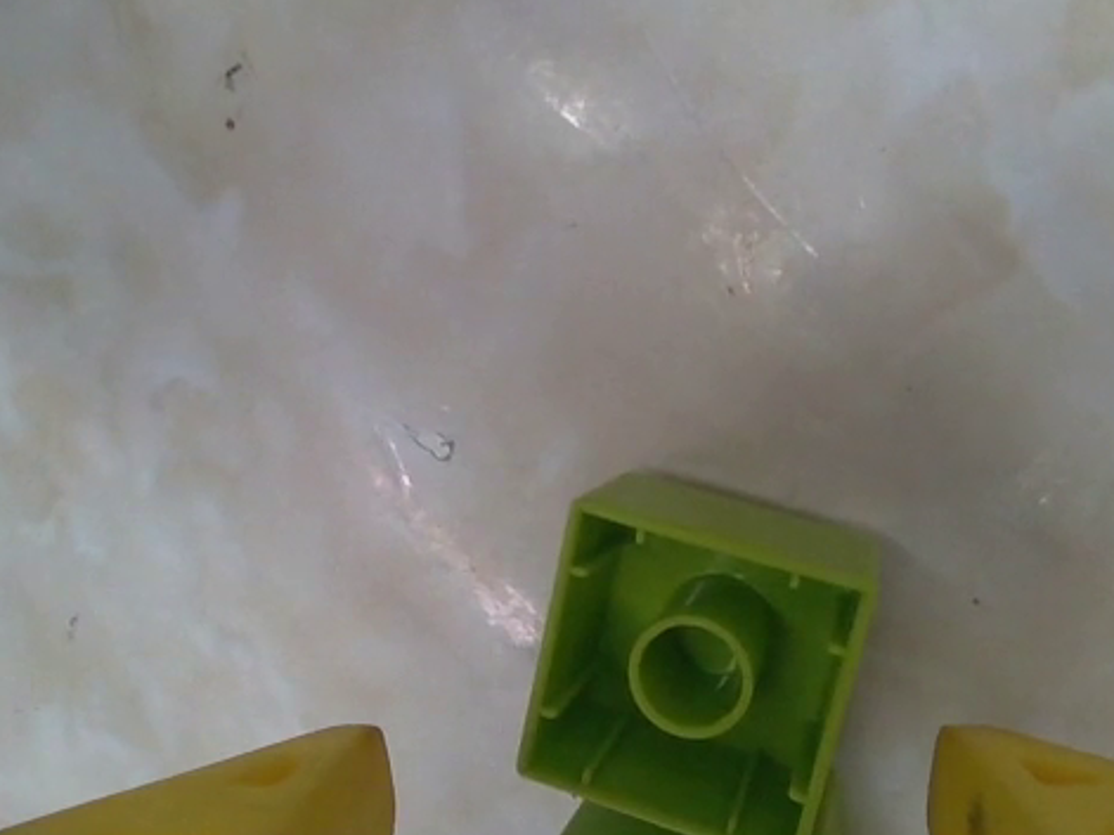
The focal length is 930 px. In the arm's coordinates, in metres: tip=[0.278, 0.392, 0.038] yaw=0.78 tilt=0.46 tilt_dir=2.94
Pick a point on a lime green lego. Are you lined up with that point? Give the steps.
Lime green lego: pixel (703, 668)
Going straight down, the gripper lands at: (675, 749)
Offset right in the picture: about 0.001 m
Offset up in the picture: about 0.007 m
Picture right, in the arm's axes = (cos(yaw), sin(yaw)) = (cos(0.78), sin(0.78)) = (0.711, 0.703)
Picture up, in the arm's axes = (-sin(yaw), cos(yaw)) = (-0.703, 0.711)
Move = offset right * picture right + offset up * picture up = 0.001 * (0.711, 0.703) + 0.007 * (-0.703, 0.711) = (-0.004, 0.006) m
Target = tip + move = (0.278, 0.392) + (-0.004, 0.006) = (0.274, 0.398) m
Length of the move = sqrt((-0.004)^2 + 0.006^2) = 0.007 m
Lined up (within 0.02 m)? 0.007 < 0.02, so yes
